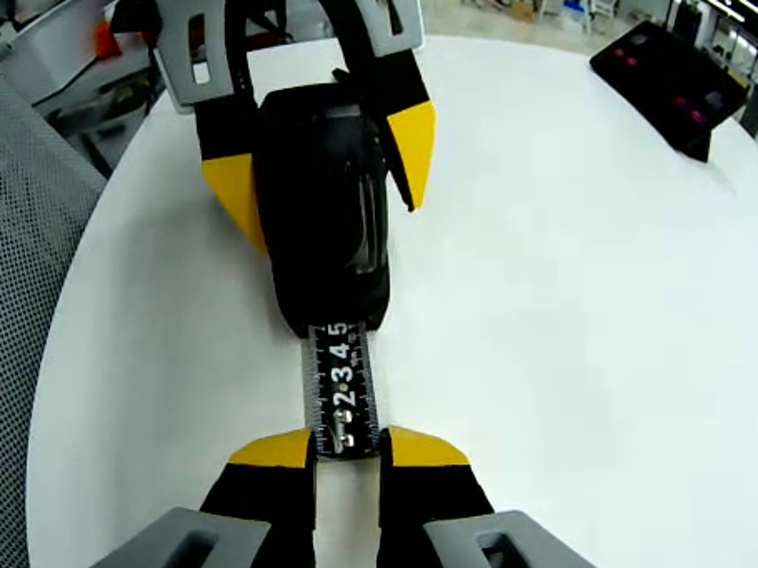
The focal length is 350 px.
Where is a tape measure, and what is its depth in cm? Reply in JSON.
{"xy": [342, 407], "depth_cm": 11.9}
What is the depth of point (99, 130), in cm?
108.5
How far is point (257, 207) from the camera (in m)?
0.129
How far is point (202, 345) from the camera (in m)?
0.149
